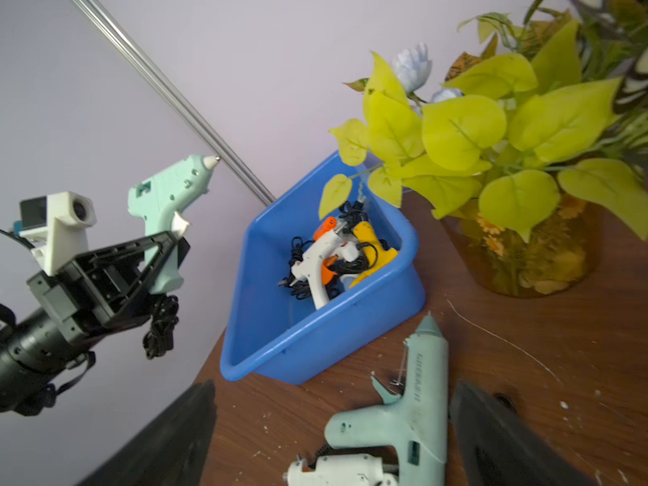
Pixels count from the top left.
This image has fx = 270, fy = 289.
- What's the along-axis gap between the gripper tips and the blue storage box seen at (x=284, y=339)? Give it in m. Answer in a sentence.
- The forward distance from the fingertips along the tool axis to the blue storage box seen at (x=284, y=339) is 0.19 metres.
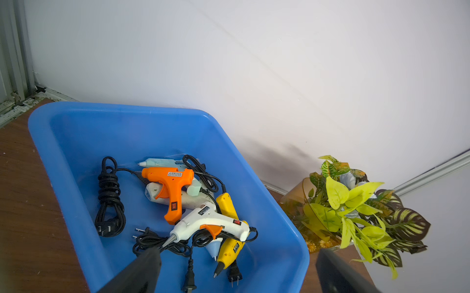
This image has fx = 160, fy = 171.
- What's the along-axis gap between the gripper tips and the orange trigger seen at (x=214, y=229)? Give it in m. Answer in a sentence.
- The forward distance from the fingertips along the tool axis to the orange trigger seen at (x=214, y=229) is 0.14 metres.
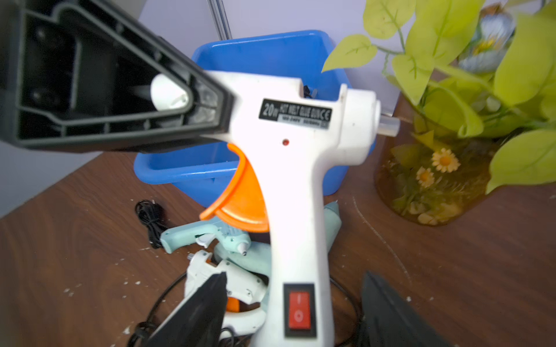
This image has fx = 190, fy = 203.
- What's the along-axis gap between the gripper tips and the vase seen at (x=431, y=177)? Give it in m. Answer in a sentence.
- The forward distance from the fingertips along the tool axis to the vase seen at (x=431, y=177) is 0.15 metres.
